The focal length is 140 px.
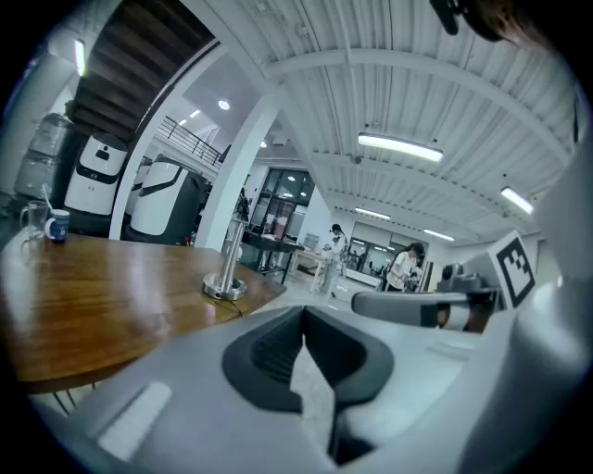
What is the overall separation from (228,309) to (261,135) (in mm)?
1726

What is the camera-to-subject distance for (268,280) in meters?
0.703

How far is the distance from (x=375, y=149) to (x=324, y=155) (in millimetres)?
978

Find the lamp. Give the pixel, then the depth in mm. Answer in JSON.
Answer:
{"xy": [227, 269], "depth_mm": 412}

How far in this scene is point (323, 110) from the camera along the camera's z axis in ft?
5.076

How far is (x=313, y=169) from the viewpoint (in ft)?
9.443

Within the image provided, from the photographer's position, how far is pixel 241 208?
130.46 inches

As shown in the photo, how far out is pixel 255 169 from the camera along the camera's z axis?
677.5 cm

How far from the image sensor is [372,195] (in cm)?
345.4

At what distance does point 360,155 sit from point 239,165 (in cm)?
209.4

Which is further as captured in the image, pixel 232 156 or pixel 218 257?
pixel 232 156

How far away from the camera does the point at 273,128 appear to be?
14.829ft

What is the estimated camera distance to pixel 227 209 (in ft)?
4.404

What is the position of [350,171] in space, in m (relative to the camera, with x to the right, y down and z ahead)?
(1.143, -1.454, 2.828)

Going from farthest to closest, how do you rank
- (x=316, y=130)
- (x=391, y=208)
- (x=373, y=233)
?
1. (x=373, y=233)
2. (x=391, y=208)
3. (x=316, y=130)

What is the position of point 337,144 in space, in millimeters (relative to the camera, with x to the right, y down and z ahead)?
(687, -1646, 2177)

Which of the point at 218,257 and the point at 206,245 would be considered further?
the point at 206,245

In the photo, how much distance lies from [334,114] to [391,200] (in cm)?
272.2
